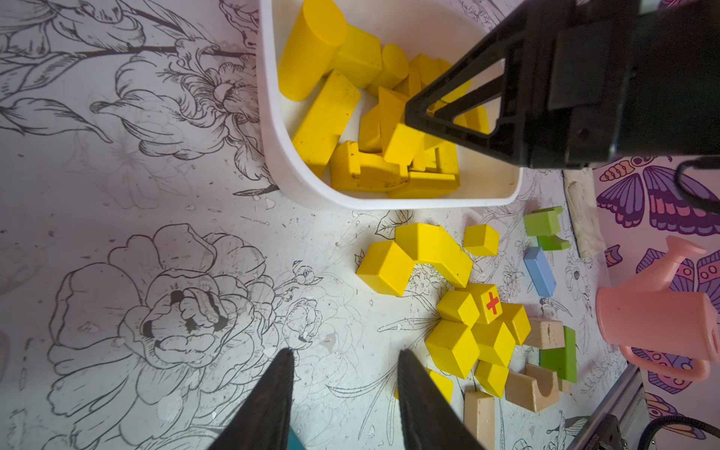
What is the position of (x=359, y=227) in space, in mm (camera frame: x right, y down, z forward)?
(10, 5, 216)

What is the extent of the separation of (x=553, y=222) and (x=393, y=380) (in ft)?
1.00

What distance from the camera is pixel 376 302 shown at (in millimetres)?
214

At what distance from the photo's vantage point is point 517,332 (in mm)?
263

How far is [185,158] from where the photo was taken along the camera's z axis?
0.16 metres

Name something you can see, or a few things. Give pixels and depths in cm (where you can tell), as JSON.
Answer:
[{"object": "red cross", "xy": [492, 304], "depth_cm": 24.8}, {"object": "white bin", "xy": [390, 202]}]

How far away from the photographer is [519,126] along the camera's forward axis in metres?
0.12

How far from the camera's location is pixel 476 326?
0.26m

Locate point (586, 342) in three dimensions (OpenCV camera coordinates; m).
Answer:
(0.395, 0.188, 0.416)

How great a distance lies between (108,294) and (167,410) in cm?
6.6

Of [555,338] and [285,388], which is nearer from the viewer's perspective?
[285,388]

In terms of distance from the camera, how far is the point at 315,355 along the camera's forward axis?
0.18 m

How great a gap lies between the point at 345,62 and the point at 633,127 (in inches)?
6.66

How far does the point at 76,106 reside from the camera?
133 millimetres

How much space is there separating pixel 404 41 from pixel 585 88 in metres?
0.18

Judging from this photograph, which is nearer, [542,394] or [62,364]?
[62,364]

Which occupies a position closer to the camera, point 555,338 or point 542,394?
point 542,394

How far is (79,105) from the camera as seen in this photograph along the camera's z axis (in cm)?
13.4
